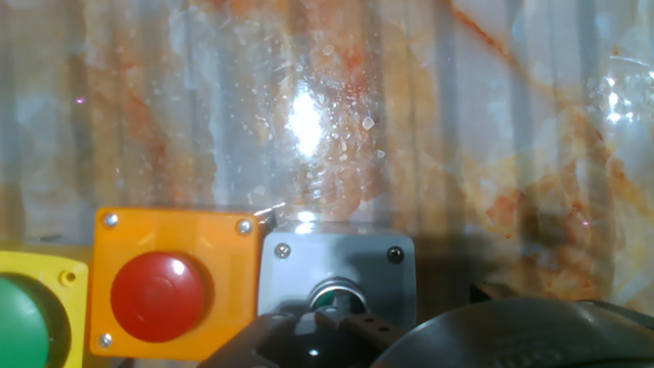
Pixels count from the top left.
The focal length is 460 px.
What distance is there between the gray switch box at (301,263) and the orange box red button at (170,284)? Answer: 2.3 inches
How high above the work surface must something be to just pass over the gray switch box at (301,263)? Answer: 3.1 inches
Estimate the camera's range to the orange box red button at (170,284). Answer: 8.0 inches
